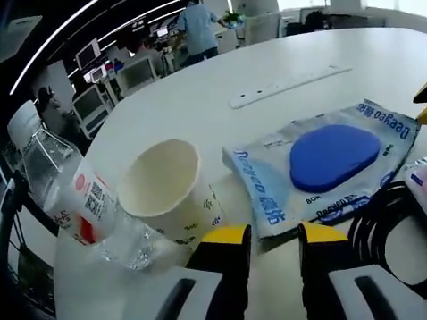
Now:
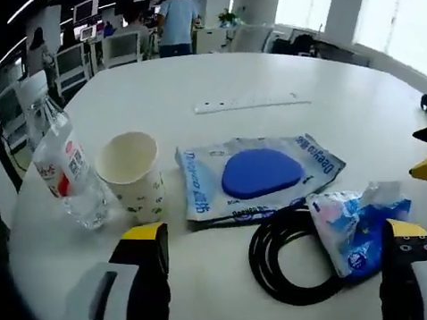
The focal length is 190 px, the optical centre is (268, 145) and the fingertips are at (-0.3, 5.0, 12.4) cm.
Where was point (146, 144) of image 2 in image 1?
[184, 152]
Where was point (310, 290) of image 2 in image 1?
[422, 284]
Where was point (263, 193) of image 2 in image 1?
[344, 179]
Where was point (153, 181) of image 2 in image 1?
[202, 200]
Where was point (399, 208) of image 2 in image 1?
out of view
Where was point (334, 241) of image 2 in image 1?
out of view
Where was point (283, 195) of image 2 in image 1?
[368, 175]
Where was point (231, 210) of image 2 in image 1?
[314, 210]
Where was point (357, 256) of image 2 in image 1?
out of view
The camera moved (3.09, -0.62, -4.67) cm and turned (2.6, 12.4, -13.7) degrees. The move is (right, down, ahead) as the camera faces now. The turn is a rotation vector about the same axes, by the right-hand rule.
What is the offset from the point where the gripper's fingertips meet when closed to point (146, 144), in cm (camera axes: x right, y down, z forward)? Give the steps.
In image 1: (184, 152)
Lens distortion: too large to triangulate
Depth by eye ≈ 15.9 cm
Right of the camera ≈ -12.0 cm
Down from the camera ≈ -0.1 cm
From the fingertips = (right, down, depth) - fingertips = (-12.0, -0.1, 15.9) - (-0.3, 5.0, 12.4) = (-11.7, -5.1, 3.5) cm
Between the fingers? no
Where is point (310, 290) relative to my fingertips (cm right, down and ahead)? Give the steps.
In image 1: (422, 284)
Lens distortion: too large to triangulate
Depth by eye ≈ 13.6 cm
Right of the camera ≈ 3.9 cm
Down from the camera ≈ 13.5 cm
From the fingertips = (right, down, depth) - fingertips = (3.9, 13.5, 13.6) - (-0.3, 5.0, 12.4) = (4.2, 8.5, 1.2) cm
Between the fingers? no
